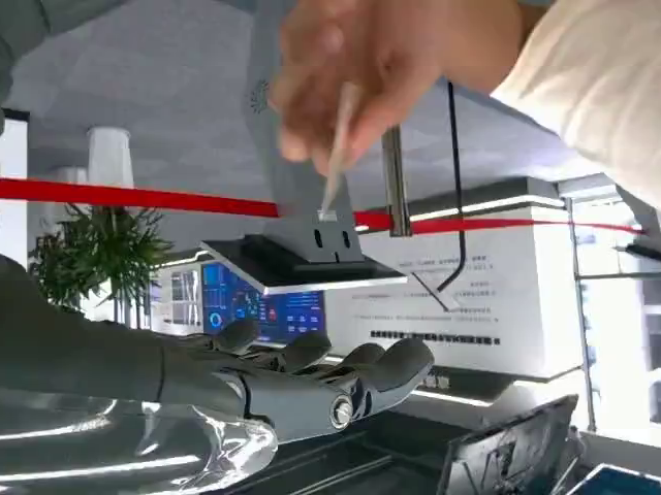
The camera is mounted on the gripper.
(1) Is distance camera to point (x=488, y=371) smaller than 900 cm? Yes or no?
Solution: Yes
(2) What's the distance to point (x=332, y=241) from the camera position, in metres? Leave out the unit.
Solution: 1.170
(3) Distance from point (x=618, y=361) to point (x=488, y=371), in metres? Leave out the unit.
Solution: 1.333
